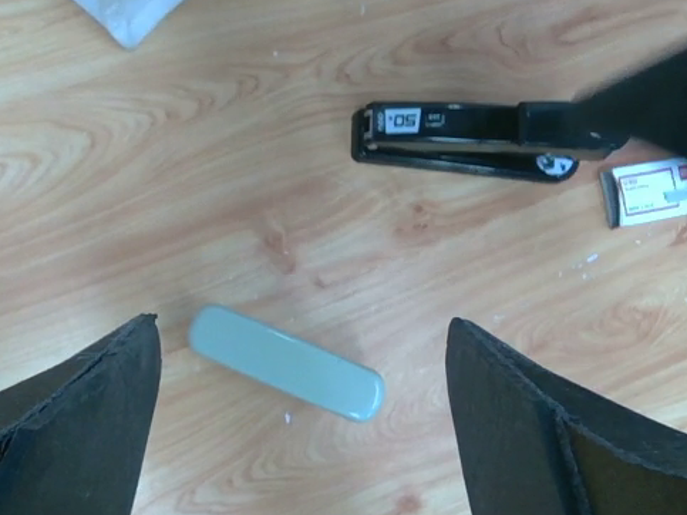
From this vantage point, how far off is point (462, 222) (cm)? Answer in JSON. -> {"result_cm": 39.2}
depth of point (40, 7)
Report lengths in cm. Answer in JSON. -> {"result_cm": 33.2}
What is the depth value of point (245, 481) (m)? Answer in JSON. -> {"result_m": 0.343}
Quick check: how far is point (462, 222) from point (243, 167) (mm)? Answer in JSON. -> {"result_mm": 141}
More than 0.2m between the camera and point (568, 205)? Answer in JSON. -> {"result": true}
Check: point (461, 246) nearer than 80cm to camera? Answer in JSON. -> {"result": true}
